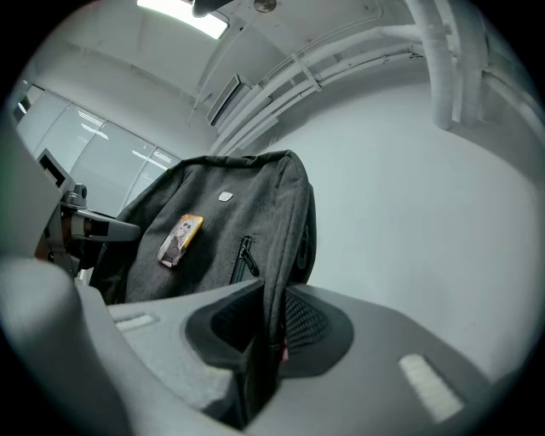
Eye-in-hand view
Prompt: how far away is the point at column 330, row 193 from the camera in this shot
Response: Estimated at 76cm.

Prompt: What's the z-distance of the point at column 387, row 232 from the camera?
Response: 47cm from the camera.

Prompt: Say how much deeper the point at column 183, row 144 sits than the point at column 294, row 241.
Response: Something like 170cm.

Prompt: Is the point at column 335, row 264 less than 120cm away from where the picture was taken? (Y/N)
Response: Y

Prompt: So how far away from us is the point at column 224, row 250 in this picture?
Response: That's 14cm.

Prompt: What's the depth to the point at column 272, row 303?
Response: Maybe 9cm.

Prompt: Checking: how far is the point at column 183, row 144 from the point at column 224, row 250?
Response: Looks like 263cm.

